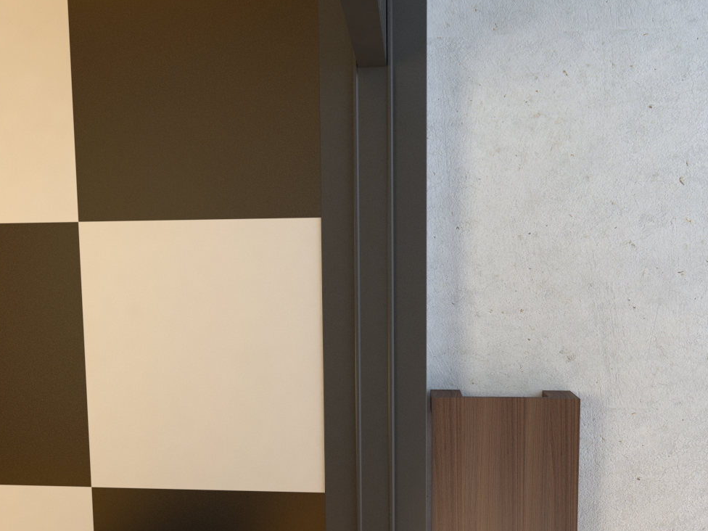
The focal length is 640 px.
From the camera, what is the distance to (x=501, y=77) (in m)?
1.61

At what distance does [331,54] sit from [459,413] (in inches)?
34.9

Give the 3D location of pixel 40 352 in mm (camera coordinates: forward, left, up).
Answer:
(1576, 779, -217)

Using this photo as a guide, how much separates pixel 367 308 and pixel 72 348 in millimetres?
741

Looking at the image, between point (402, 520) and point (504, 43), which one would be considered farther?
point (504, 43)

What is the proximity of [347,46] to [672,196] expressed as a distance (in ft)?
2.80

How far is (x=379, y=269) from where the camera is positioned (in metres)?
1.49

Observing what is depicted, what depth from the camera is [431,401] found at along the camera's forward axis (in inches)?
61.0

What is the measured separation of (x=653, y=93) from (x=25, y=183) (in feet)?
5.01

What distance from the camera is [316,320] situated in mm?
1516

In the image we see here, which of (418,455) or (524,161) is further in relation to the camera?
(524,161)

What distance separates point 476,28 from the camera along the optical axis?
63.4 inches

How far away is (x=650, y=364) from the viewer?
5.17 ft

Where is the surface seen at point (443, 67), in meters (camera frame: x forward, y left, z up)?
(1.62, -0.22, 0.48)

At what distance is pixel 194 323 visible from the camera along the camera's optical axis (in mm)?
1543

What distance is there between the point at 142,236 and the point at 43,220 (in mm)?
253

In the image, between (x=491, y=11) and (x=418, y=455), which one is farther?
(x=491, y=11)

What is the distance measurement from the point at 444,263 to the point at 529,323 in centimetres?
26

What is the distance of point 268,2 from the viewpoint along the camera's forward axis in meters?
1.52

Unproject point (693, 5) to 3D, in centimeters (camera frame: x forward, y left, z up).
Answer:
(157, -79, 61)

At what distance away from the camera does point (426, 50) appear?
1486mm
